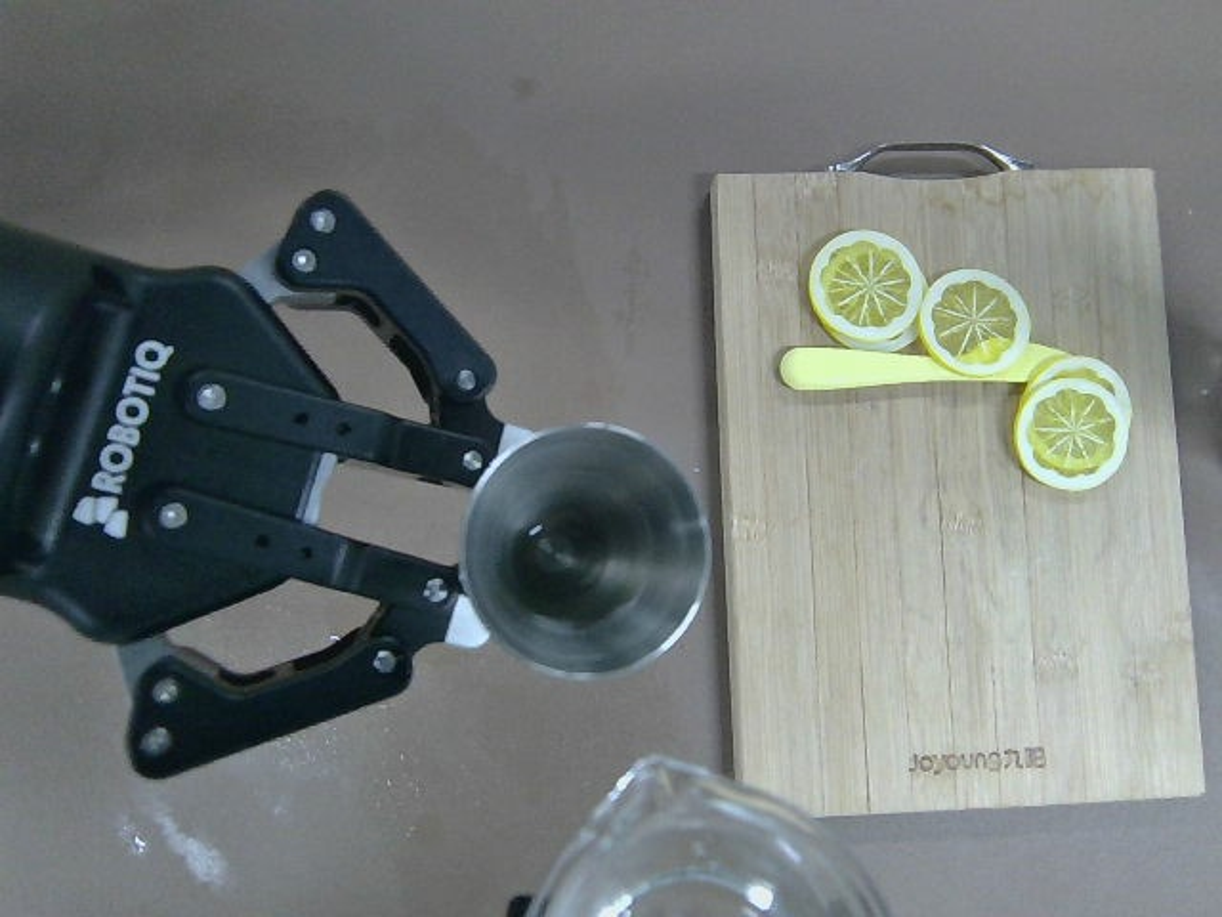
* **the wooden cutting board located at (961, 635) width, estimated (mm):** 240
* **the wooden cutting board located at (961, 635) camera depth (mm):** 447
